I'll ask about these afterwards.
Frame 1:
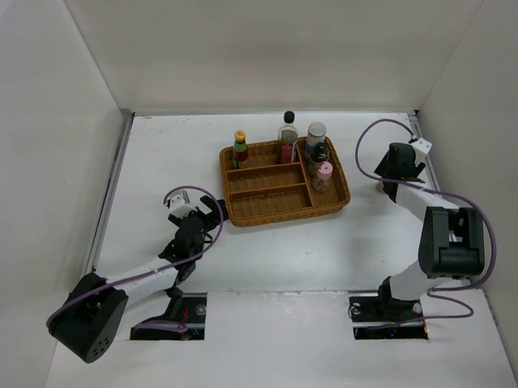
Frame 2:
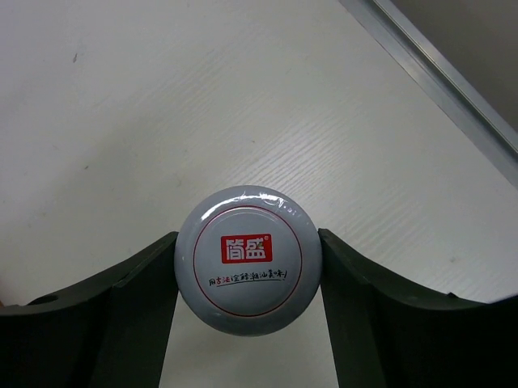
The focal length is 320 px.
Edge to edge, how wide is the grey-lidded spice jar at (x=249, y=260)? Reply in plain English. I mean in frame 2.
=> It's about 0.058 m across.
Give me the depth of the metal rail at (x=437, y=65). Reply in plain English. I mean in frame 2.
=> It's 0.239 m away.
